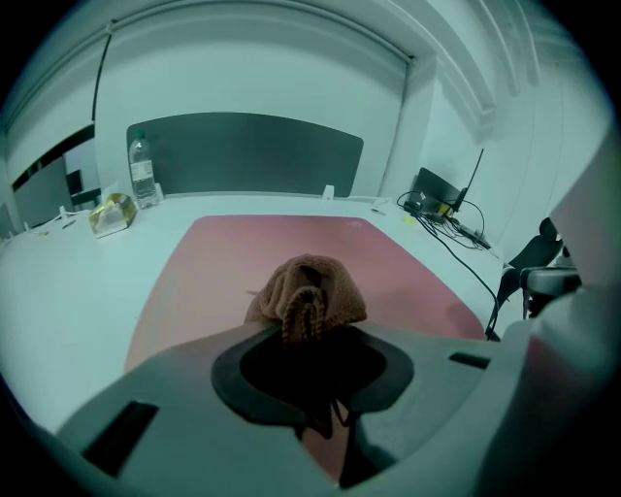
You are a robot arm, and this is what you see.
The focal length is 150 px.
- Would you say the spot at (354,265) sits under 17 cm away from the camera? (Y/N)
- N.
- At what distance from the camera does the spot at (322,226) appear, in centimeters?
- 33.6 cm.
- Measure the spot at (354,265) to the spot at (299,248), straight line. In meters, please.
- 0.096 m.
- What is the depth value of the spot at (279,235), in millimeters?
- 271 mm.
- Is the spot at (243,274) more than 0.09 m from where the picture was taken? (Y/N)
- Y.
